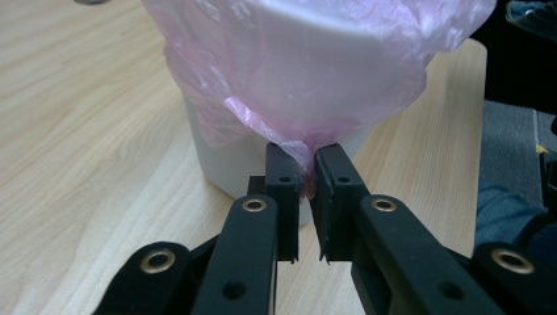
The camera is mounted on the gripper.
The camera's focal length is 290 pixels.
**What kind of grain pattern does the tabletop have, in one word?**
Wood

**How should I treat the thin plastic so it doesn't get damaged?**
Pull it gently and slowly, since thin plastic can tear easily.

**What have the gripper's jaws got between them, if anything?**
They are pinching the edge of a thin, translucent pink plastic bag.

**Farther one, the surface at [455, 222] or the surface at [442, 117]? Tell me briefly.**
That would be the surface at [442, 117].

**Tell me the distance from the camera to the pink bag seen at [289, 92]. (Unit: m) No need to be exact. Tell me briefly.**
It's 0.11 m away.

